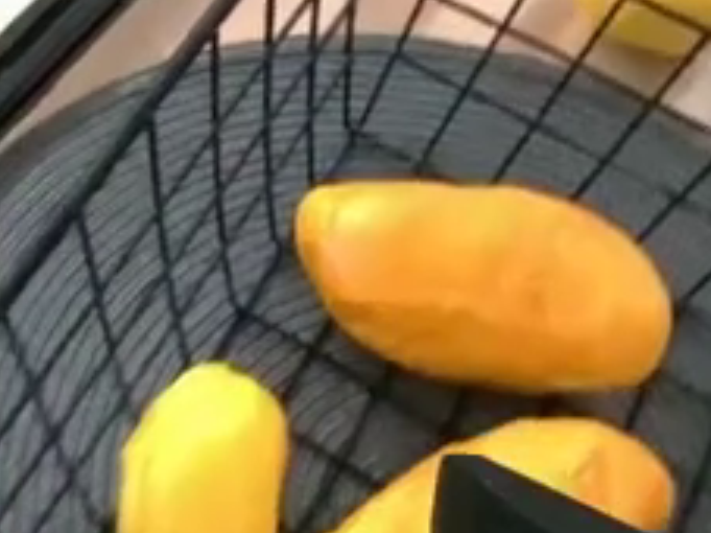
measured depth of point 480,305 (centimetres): 30.6
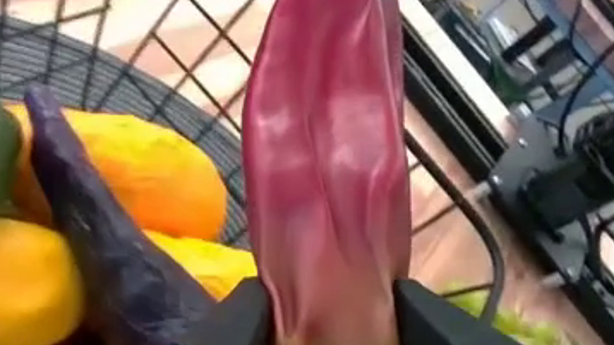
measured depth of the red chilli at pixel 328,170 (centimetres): 9.8
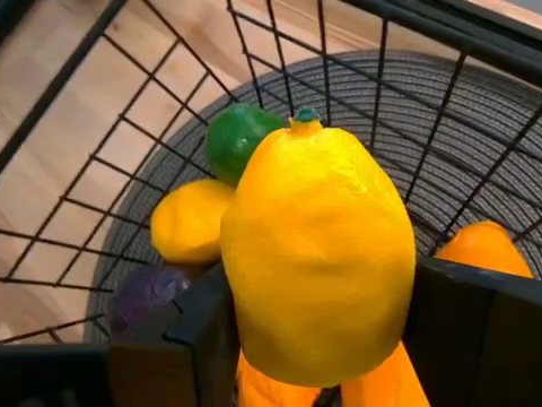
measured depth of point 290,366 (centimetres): 8.8
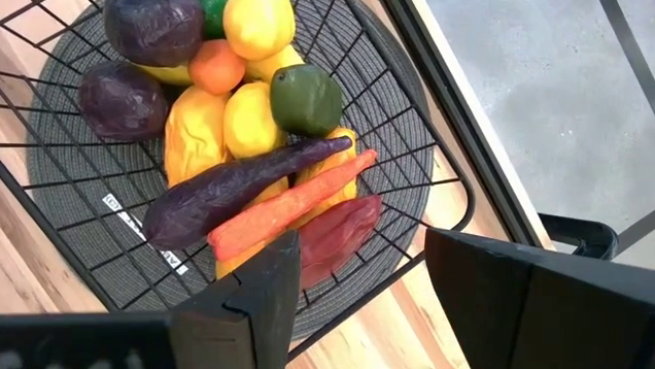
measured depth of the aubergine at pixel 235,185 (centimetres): 23.7
